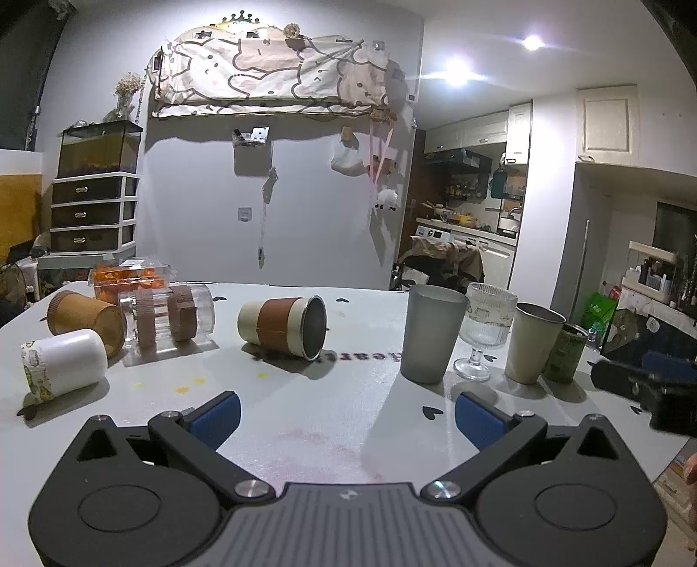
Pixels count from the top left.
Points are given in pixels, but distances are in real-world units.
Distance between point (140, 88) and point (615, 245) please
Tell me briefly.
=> Looks like 2797 millimetres.
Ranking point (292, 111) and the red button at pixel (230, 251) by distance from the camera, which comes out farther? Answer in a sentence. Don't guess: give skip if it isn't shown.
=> skip
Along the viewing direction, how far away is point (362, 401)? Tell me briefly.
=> Roughly 346 millimetres.
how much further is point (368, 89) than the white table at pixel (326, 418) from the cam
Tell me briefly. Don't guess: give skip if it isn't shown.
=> About 763 millimetres.
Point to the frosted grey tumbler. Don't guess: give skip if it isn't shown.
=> (431, 334)
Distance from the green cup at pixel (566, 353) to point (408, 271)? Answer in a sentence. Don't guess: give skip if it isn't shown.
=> The distance is about 1067 millimetres.
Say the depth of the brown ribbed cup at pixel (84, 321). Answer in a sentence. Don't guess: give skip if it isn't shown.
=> The depth is 296 millimetres.
